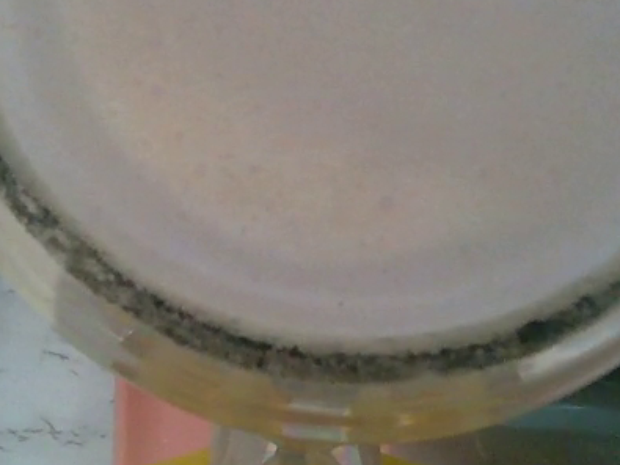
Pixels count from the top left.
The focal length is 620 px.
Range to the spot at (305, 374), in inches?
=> 2.0 in
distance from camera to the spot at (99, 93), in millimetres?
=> 54 mm
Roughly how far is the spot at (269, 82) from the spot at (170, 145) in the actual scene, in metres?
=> 0.010 m
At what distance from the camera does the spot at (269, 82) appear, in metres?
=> 0.055 m
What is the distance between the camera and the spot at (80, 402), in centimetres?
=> 16.3 cm
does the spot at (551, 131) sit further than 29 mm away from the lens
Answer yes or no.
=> Yes
